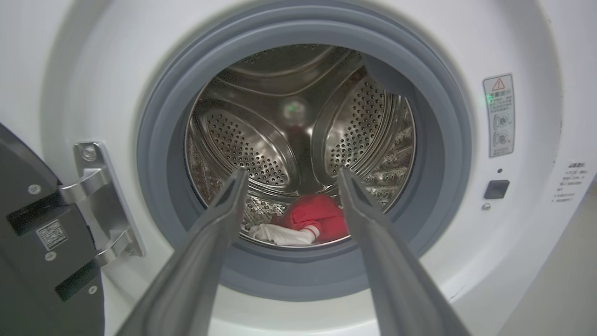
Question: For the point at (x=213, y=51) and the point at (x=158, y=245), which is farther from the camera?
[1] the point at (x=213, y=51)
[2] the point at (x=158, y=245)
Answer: [2] the point at (x=158, y=245)

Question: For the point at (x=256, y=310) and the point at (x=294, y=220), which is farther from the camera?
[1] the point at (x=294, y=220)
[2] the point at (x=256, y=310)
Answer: [1] the point at (x=294, y=220)

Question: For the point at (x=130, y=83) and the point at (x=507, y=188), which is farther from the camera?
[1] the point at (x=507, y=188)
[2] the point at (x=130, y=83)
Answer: [1] the point at (x=507, y=188)

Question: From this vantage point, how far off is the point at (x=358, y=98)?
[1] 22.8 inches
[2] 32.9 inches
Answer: [1] 22.8 inches

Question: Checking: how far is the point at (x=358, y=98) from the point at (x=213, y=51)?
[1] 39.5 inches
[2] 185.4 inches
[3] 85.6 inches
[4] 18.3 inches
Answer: [4] 18.3 inches

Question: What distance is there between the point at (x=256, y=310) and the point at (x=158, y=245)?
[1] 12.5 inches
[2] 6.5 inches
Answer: [2] 6.5 inches

